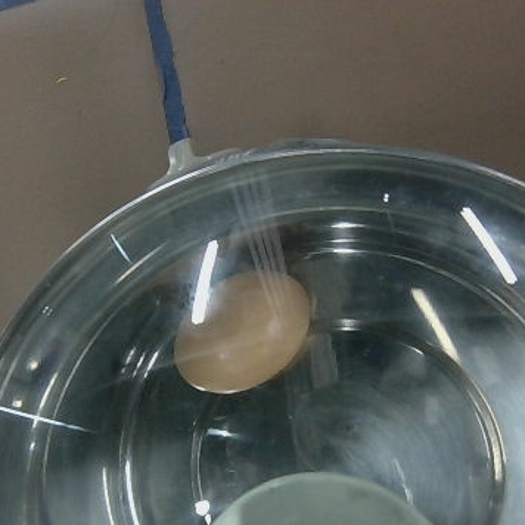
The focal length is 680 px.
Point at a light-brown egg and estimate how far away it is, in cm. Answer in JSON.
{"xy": [236, 345], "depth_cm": 26.6}
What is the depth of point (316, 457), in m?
0.298
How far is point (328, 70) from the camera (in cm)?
31.8
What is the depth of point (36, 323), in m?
0.216
